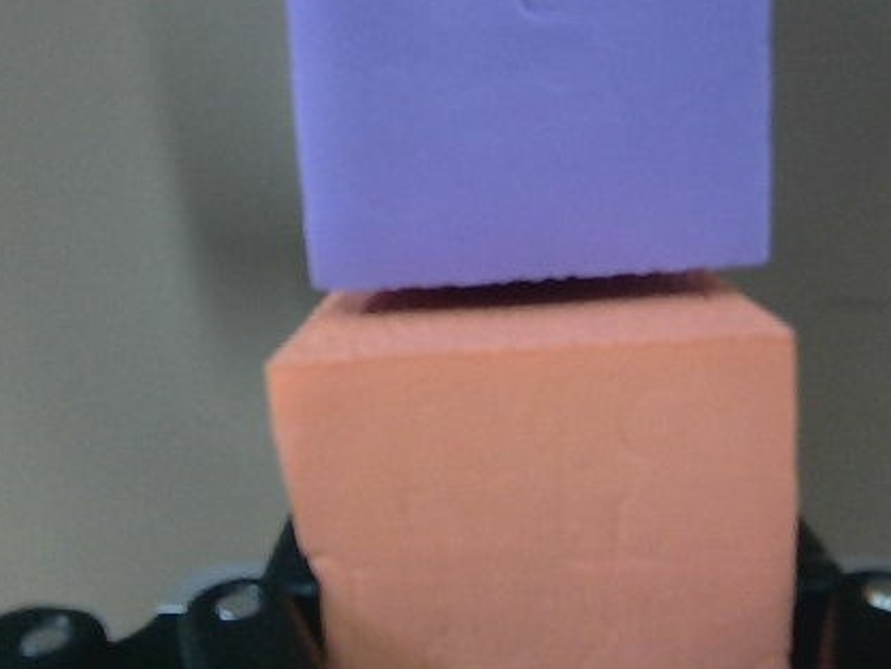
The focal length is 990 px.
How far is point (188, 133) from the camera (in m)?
0.181
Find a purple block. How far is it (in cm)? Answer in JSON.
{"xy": [533, 30], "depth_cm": 10.6}
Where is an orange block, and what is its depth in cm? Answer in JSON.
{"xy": [544, 529], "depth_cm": 11.2}
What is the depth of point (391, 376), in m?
0.109
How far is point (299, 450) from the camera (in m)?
0.112
